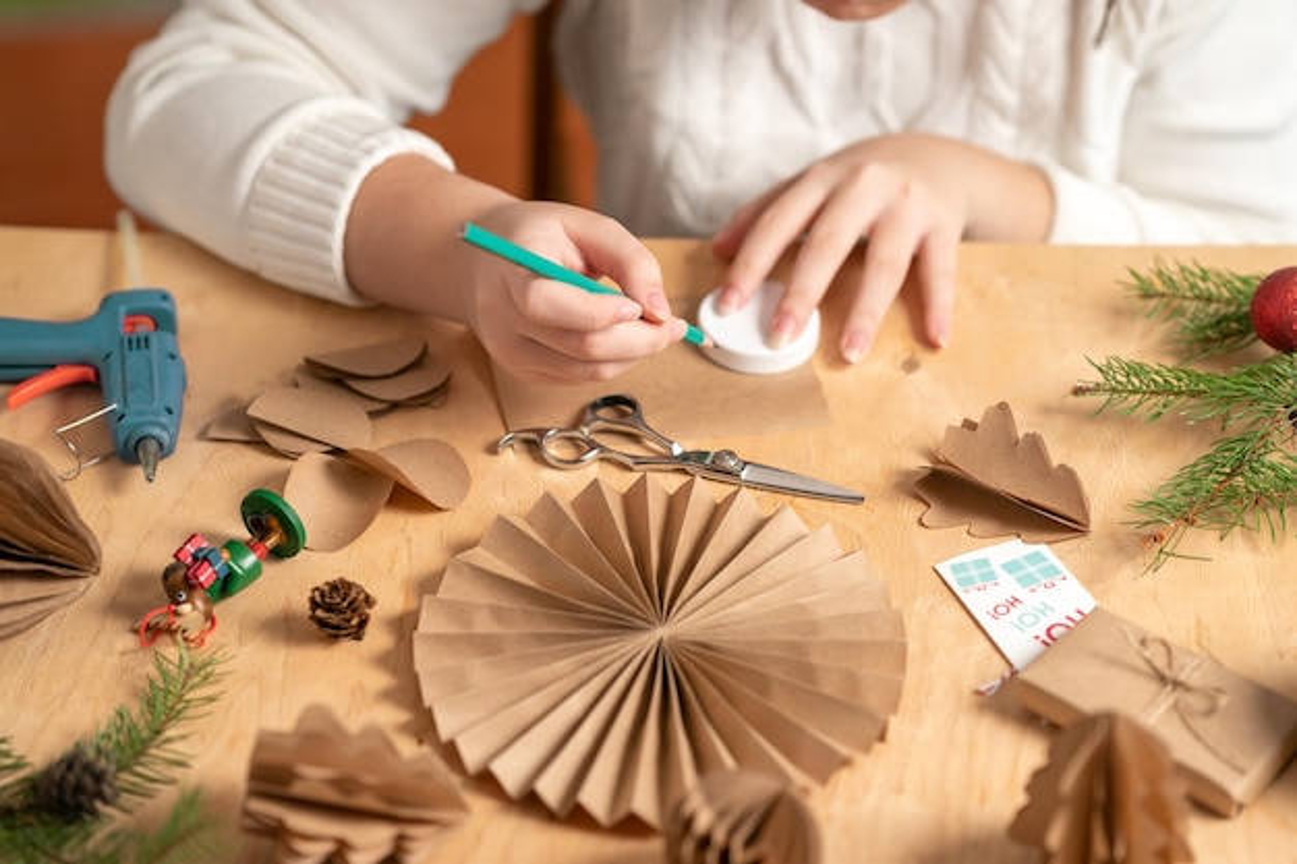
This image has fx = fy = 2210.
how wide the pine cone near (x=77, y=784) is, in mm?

Around 27 millimeters, I'd say.

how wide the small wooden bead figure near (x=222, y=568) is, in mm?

Around 32 millimeters, I'd say.

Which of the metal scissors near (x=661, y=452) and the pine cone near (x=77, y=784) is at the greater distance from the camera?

The metal scissors.

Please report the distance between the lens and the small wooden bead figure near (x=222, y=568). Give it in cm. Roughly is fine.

It's about 97 centimeters away.

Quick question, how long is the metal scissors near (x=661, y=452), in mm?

My estimate is 174 millimeters.

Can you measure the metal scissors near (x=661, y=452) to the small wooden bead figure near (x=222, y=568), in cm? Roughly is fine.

22 centimeters or so.

